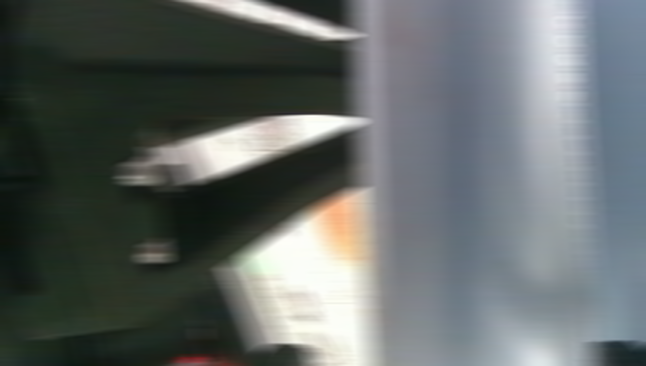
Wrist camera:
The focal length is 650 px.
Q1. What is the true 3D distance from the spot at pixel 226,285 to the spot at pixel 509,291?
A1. 32 cm.

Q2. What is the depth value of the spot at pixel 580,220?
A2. 9 cm.

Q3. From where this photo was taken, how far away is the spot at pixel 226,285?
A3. 40 cm.

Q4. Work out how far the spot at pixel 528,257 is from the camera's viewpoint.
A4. 10 cm.

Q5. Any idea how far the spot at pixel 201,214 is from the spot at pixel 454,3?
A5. 7 cm.

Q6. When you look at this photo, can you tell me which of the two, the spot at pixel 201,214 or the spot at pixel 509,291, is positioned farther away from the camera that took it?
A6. The spot at pixel 201,214.

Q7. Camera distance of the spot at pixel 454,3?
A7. 9 cm.

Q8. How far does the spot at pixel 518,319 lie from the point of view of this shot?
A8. 10 cm.

